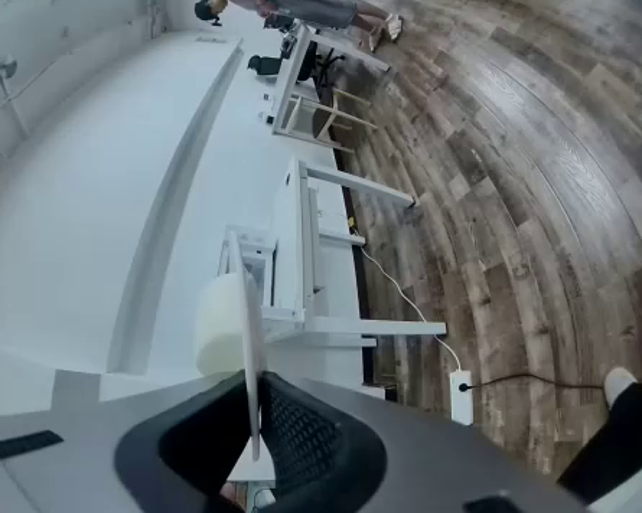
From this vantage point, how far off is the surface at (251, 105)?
~2.08 m
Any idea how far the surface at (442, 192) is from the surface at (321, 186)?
~0.99 m
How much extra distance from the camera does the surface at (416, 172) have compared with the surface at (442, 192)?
~0.18 m
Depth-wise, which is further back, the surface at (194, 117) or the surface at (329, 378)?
the surface at (194, 117)
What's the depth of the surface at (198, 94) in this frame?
~1.62 m
